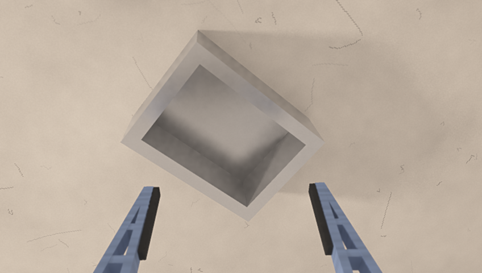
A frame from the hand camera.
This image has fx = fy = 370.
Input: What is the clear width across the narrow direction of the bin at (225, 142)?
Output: 0.049 meters
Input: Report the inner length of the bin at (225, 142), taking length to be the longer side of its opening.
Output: 0.069 meters
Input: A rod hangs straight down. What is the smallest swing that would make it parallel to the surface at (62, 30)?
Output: 90°
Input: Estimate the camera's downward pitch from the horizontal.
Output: 65°
